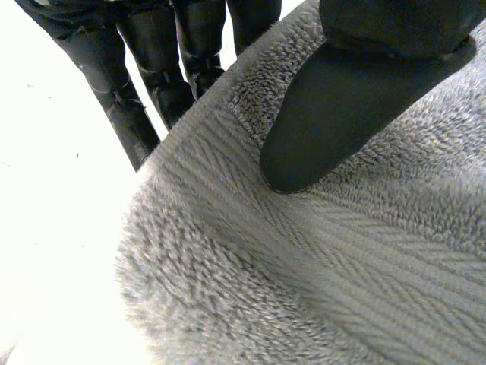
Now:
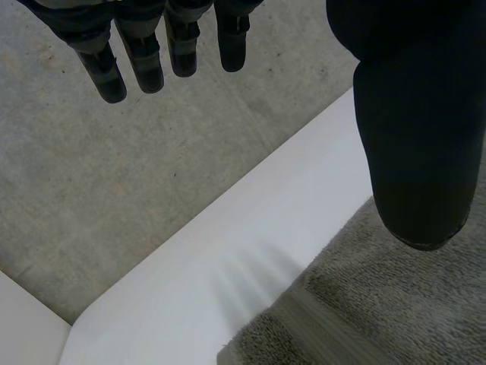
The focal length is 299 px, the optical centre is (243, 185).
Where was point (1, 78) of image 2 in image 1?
out of view
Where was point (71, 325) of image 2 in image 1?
out of view
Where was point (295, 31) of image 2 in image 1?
out of view
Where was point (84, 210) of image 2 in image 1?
out of view
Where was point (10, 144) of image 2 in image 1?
out of view
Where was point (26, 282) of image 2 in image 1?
out of view
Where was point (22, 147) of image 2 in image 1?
out of view
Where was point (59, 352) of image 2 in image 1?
out of view
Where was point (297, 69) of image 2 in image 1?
out of view
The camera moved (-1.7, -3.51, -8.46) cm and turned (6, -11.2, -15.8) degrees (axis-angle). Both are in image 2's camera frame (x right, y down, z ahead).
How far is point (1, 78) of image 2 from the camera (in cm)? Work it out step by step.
Match in image 1: out of view, so can't triangulate
Depth by eye: about 51.5 cm
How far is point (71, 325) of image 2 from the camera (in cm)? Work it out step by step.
Match in image 1: out of view, so can't triangulate
Depth by eye: about 60.6 cm
